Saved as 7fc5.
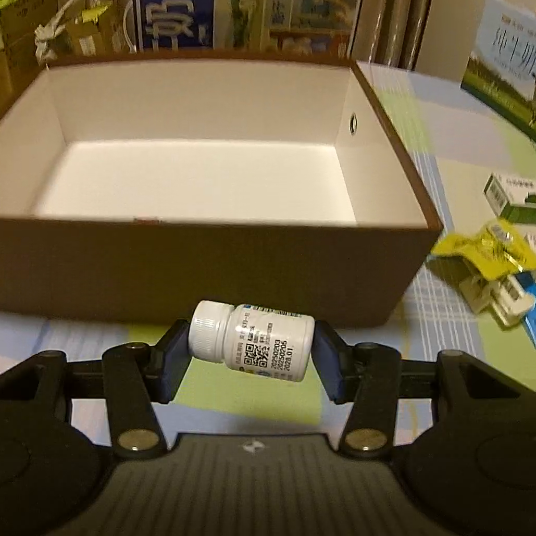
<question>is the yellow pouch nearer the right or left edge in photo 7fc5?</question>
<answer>right</answer>
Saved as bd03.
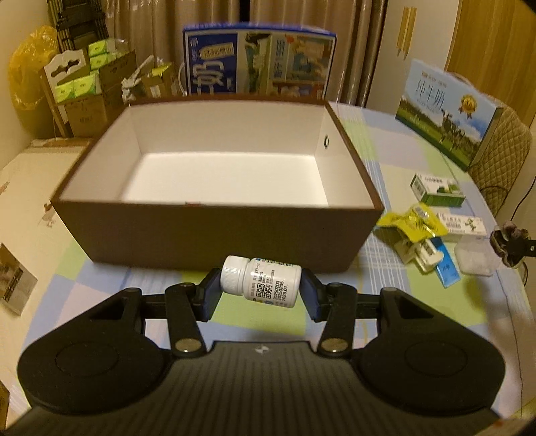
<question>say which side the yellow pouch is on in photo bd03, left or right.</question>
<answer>right</answer>
